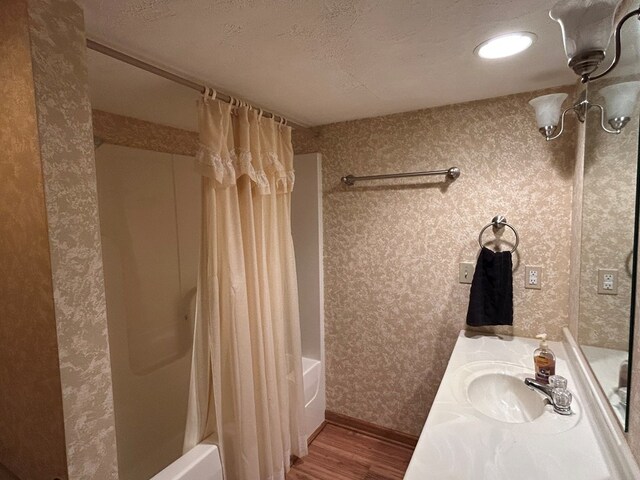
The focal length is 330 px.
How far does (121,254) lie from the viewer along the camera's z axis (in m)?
1.94

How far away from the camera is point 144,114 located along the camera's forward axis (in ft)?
6.24

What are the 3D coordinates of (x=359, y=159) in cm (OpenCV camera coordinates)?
(26, -53, 216)

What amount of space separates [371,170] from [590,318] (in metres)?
1.35

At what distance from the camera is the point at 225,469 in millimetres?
1558

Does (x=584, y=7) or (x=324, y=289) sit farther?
(x=324, y=289)

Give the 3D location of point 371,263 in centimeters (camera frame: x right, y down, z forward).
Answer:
(34, 16, 218)

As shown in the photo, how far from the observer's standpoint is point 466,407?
3.82 ft

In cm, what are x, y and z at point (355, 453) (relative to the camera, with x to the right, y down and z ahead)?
(23, 138, 214)

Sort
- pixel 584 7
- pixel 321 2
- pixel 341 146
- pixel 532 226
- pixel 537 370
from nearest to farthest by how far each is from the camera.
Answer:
pixel 584 7 < pixel 321 2 < pixel 537 370 < pixel 532 226 < pixel 341 146

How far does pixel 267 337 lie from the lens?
1.68 m

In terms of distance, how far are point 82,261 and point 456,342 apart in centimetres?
173

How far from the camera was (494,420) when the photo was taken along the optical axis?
1087mm

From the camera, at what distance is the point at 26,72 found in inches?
32.2

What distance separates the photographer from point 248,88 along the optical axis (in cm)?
155

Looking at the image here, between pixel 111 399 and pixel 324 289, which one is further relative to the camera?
pixel 324 289

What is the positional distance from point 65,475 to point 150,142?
1777 mm

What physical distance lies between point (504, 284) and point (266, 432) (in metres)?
1.43

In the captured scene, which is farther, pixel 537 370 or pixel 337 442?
pixel 337 442

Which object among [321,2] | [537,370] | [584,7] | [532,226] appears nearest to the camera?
[584,7]

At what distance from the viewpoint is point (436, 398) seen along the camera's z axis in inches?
48.9

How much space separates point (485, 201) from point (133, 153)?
206 centimetres

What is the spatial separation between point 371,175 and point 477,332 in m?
1.12
